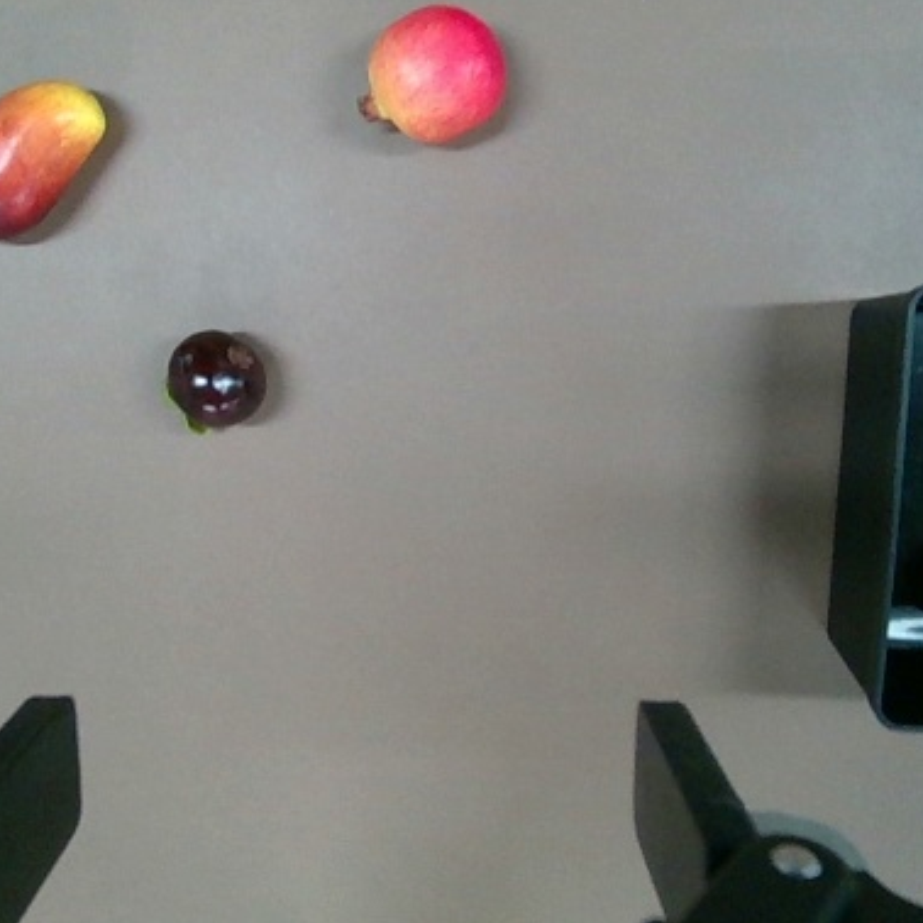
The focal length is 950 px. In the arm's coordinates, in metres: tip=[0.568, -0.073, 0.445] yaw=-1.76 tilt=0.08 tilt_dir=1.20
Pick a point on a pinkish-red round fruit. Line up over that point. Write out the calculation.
Pinkish-red round fruit: pixel (438, 64)
Spot straight below the gripper: (455, 436)
Error right in the image ≈ -0.003 m
Error up in the image ≈ 0.214 m
Image right, in the arm's axes = (cos(yaw), sin(yaw)) = (cos(-1.76), sin(-1.76)) = (-0.188, -0.982)
Image up, in the arm's axes = (-sin(yaw), cos(yaw)) = (0.982, -0.188)
Move = error right * image right + error up * image up = -0.003 * (-0.188, -0.982) + 0.214 * (0.982, -0.188) = (0.211, -0.037) m
Goal = tip + move = (0.568, -0.073) + (0.211, -0.037) = (0.779, -0.110) m
Distance to move = sqrt(0.211^2 + (-0.037)^2) = 0.214 m
Lined up before the move (within 0.02 m)? 0.214 >= 0.02, so no
